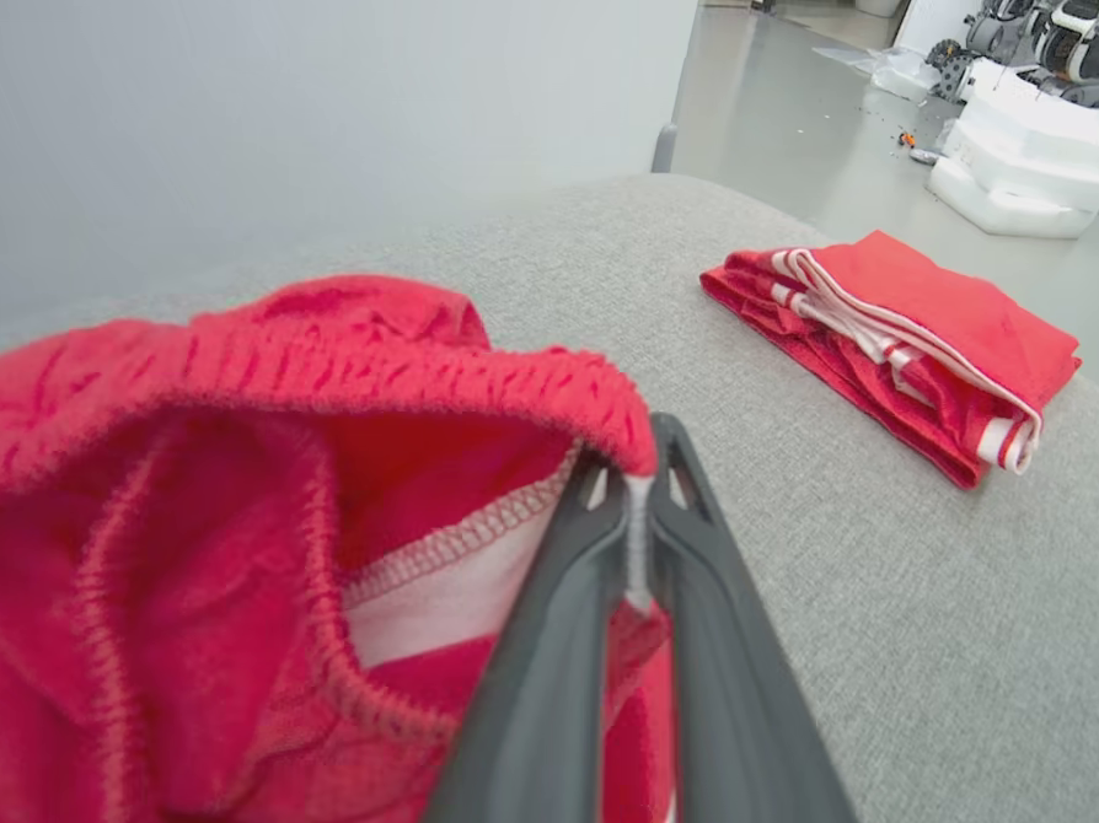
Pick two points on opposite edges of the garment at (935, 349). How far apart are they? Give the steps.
Real span ≈ 13.1 cm
Edge pixels: (802, 248), (1040, 430)
Apparent span = √((1040 − 802)² + (430 − 248)²) = 300 px
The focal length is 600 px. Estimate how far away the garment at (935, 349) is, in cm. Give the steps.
Distance from the camera = focal length × real span ÷ apparent span = 600 × 13.1 ÷ 300 = 26.2 cm
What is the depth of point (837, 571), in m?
0.214
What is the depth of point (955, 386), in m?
0.275
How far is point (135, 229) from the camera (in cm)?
51.1
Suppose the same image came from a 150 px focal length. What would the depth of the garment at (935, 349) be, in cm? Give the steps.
Distance from the camera = focal length × real span ÷ apparent span = 150 × 13.1 ÷ 300 = 6.5 cm
